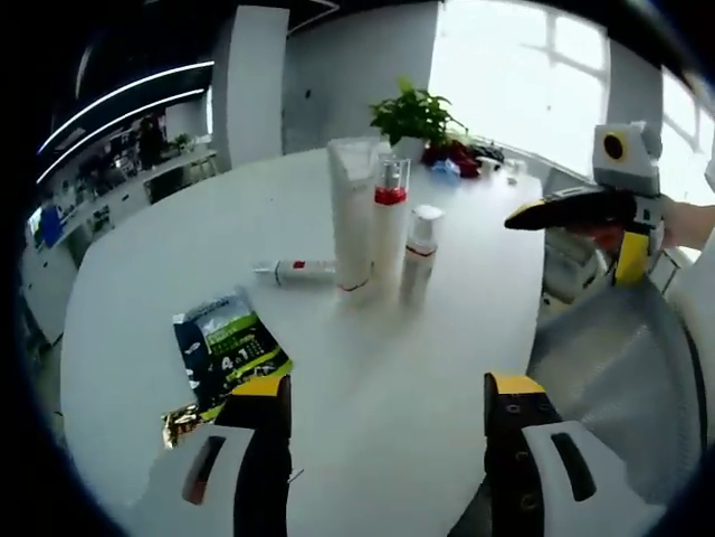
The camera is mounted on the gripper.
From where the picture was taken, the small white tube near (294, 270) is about 11 in away.
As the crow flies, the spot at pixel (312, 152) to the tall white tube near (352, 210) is 44 in.
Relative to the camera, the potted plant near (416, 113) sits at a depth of 31 in.
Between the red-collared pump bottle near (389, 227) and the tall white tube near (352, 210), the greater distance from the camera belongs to the red-collared pump bottle.
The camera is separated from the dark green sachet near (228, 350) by 8 in.
